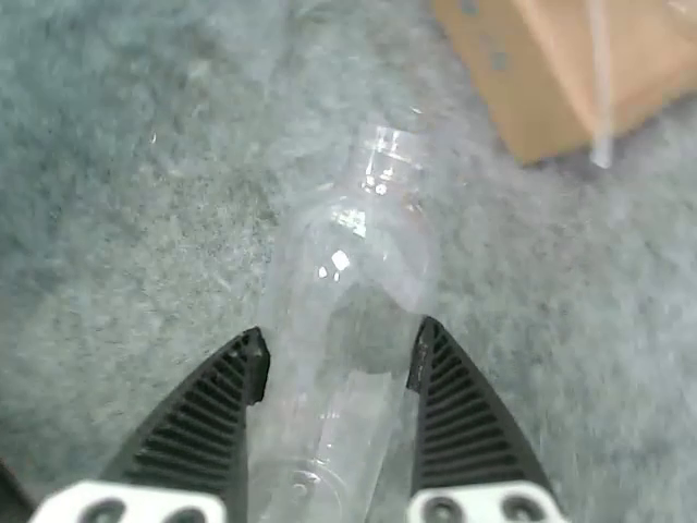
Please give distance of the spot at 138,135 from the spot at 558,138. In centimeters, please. 16.0 cm
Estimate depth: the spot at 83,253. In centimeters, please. 19.1 cm
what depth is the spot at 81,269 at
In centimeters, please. 19.0 cm
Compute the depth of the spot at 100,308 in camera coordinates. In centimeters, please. 19.2 cm
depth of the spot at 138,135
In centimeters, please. 19.4 cm
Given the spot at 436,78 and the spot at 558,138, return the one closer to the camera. The spot at 558,138
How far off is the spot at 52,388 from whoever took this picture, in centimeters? 18.8 cm
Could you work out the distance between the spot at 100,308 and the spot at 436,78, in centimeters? 16.8 cm
